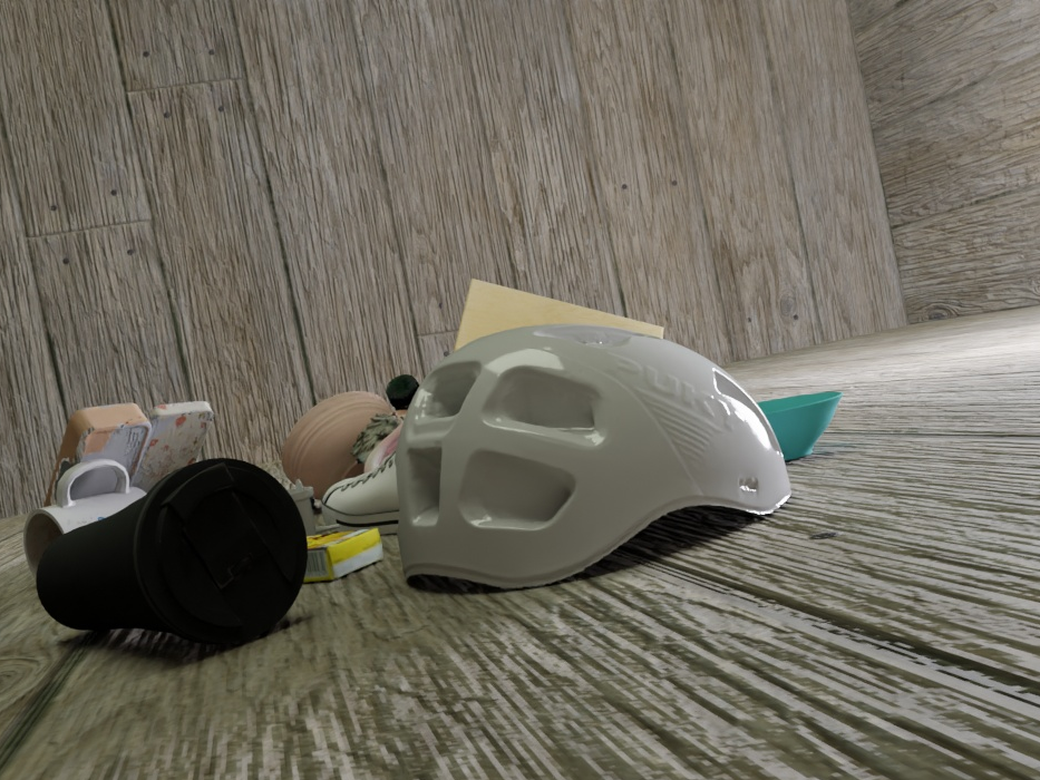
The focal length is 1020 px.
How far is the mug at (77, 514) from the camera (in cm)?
97.7
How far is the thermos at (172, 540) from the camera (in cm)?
65.2
